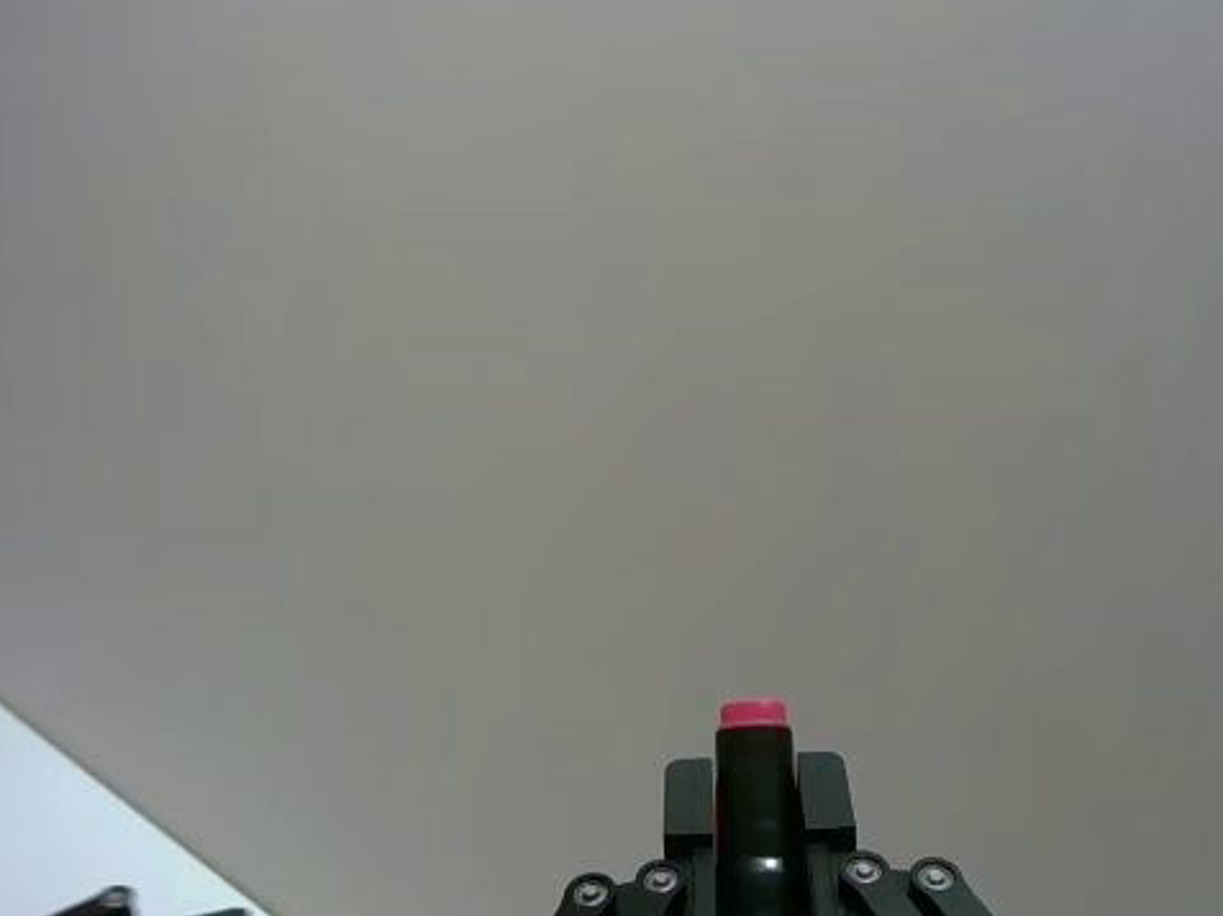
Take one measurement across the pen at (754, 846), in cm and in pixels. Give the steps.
Actual size ~ 1.2 cm
Endpoints: (716, 848), (803, 845)
Size in the image = sqrt((803 - 716)**2 + (848 - 845)**2) = 87 px
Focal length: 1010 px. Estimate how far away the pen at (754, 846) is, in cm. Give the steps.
Distance from the camera = focal length * actual size / size in the image = 1010 * 1.2 / 87 = 13.9 cm
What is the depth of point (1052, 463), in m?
0.28
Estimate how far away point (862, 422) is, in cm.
31.1
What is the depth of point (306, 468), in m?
0.46
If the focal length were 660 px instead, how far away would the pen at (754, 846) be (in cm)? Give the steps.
Distance from the camera = focal length * actual size / size in the image = 660 * 1.2 / 87 = 9.1 cm
